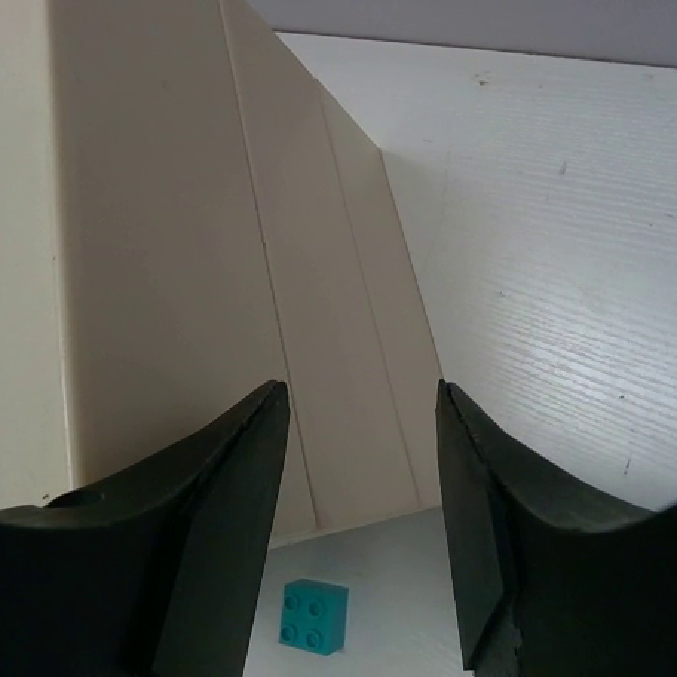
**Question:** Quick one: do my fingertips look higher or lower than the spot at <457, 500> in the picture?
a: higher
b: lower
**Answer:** a: higher

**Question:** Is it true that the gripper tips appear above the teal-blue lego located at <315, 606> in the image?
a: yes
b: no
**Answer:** a: yes

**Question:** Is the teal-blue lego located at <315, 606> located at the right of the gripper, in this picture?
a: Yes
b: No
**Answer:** b: No

